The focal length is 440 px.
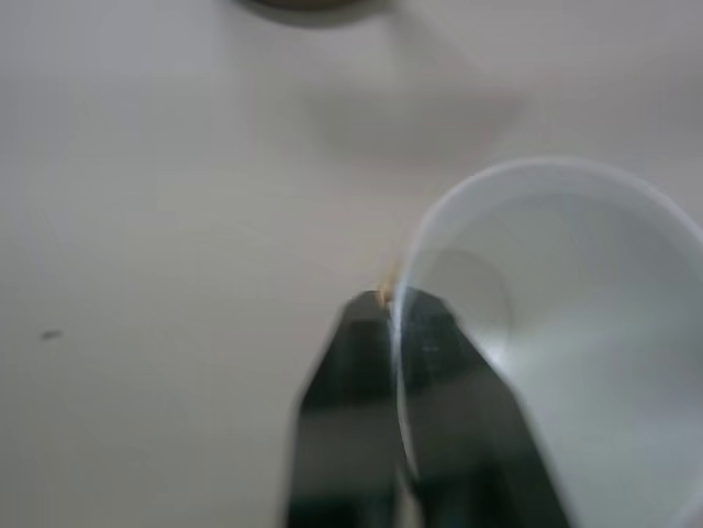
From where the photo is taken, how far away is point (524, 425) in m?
0.065

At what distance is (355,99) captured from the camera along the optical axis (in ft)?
0.544

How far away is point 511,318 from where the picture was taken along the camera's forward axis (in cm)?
14.3

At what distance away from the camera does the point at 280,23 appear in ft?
0.532

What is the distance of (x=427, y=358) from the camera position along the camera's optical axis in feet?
0.231

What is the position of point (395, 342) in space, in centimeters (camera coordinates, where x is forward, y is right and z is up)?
(7.4, 0.8, -1.3)

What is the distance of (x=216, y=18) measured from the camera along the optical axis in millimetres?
157

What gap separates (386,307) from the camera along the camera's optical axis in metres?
0.080

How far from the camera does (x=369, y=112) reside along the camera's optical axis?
0.547 ft

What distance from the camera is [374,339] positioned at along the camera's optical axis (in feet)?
0.238
